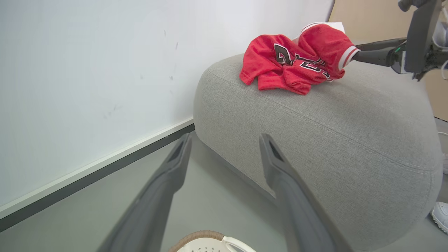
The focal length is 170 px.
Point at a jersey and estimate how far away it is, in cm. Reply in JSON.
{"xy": [291, 65], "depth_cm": 33.2}
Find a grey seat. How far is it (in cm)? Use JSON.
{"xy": [354, 133], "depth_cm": 26.5}
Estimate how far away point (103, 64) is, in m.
0.39
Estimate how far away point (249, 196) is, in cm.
50.9
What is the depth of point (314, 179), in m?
0.30
